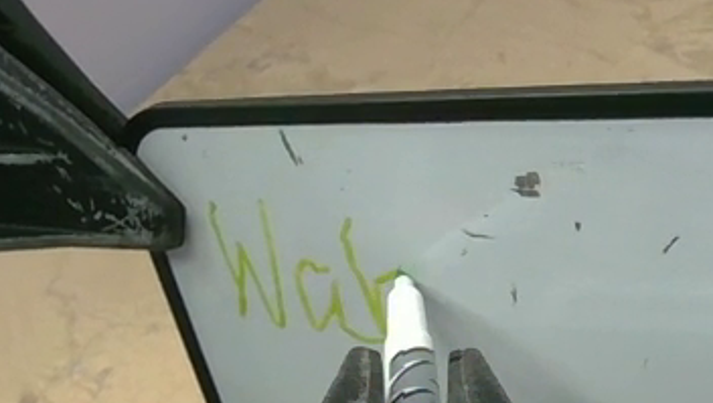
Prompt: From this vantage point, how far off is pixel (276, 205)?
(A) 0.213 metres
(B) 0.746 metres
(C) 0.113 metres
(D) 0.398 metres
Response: A

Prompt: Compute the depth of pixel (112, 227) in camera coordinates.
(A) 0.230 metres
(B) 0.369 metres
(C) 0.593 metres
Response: A

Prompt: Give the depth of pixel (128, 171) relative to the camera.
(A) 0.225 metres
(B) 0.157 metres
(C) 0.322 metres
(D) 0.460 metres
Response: A

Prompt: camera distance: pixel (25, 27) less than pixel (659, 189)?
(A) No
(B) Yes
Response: A

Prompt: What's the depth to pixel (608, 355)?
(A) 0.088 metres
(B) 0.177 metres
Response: B

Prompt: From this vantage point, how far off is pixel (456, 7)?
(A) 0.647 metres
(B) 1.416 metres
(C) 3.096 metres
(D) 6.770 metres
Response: A

